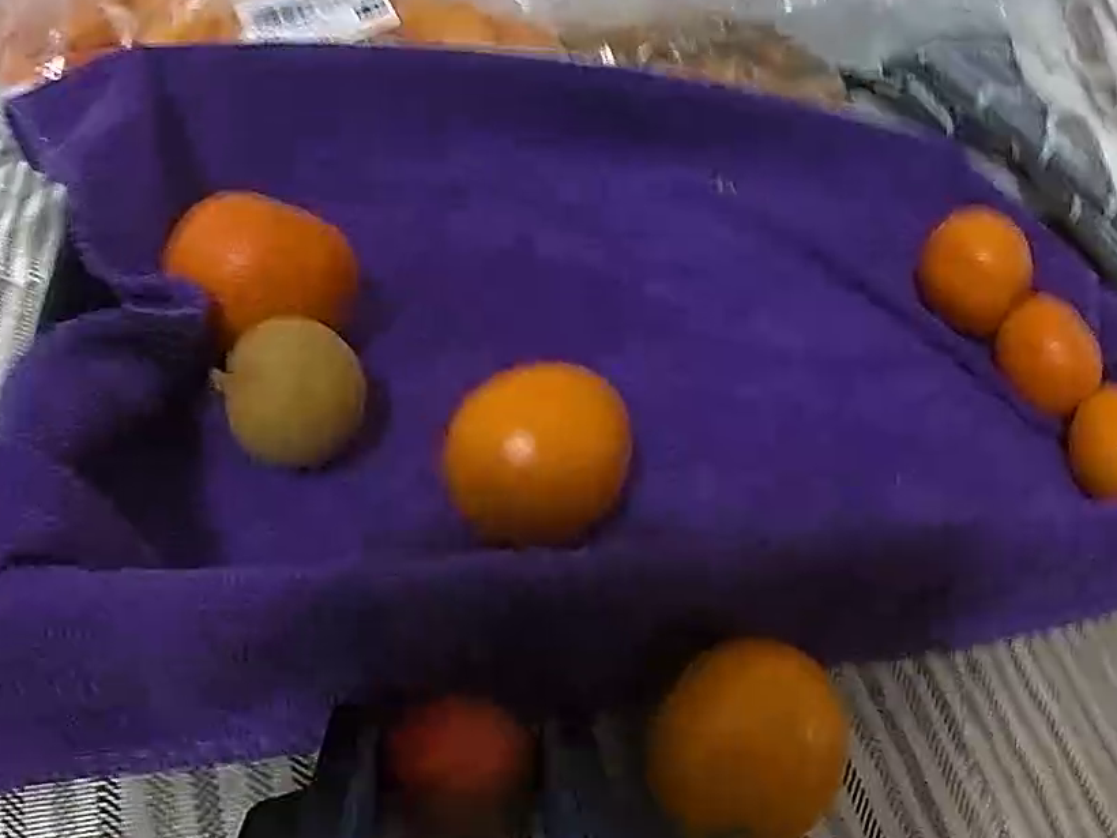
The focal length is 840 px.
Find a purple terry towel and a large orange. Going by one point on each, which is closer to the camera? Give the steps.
Purple terry towel: pixel (87, 589), depth ≈ 9.6 cm
Large orange: pixel (534, 459), depth ≈ 13.5 cm
Depths: 9.6 < 13.5
Answer: purple terry towel
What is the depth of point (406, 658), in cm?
11.1
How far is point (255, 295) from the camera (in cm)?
15.3
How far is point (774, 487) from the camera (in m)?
0.176
